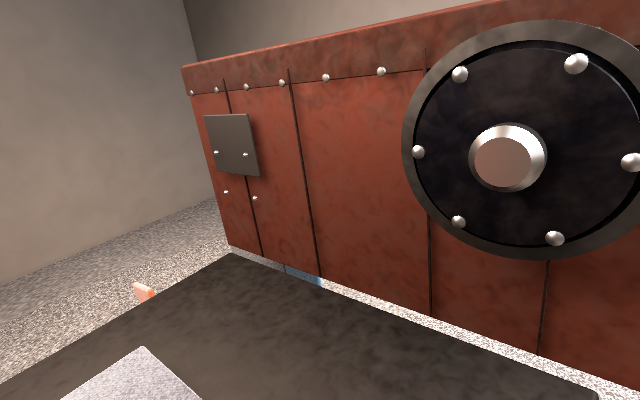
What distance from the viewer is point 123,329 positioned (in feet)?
4.93

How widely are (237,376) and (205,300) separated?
0.52 m

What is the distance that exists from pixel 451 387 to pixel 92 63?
189.03 inches

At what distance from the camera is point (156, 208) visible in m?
4.86

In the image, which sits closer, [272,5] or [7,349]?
[7,349]

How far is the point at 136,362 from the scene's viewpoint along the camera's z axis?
1.17 m

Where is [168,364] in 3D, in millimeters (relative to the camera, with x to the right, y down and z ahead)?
(-559, 607, 1277)

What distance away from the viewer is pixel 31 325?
9.620ft

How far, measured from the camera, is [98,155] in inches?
166.22

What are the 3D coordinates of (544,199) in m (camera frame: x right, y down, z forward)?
(0.491, -0.001, 0.757)

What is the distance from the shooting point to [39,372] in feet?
4.36

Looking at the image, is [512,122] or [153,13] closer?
[512,122]

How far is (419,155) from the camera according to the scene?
0.90 metres

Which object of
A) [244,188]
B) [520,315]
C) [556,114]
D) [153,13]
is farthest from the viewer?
[153,13]

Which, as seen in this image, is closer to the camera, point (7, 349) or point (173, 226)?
point (7, 349)

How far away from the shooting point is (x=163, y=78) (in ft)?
15.39

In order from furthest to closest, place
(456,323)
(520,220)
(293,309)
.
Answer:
1. (293,309)
2. (456,323)
3. (520,220)

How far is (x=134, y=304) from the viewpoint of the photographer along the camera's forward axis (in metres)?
3.02

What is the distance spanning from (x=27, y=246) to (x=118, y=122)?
1.72 m

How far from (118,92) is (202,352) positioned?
4099 millimetres

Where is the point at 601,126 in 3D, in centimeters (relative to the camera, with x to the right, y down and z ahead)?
(52.9, -13.8, 65.1)

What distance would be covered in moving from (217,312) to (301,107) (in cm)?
95.3

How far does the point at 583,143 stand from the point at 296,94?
963mm
